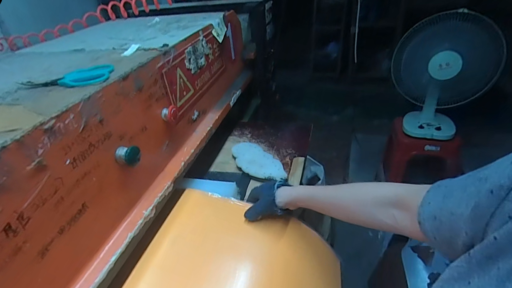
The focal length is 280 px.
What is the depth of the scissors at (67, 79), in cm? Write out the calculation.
Edges: (23, 86), (114, 67)
True span across the line of sight ≈ 16.2 cm
Span in the image = √((114 − 23)² + (86 − 67)²) = 93 px
Distance = focal length × true span / span in the image = 280 × 16.2 / 93 = 48.8 cm
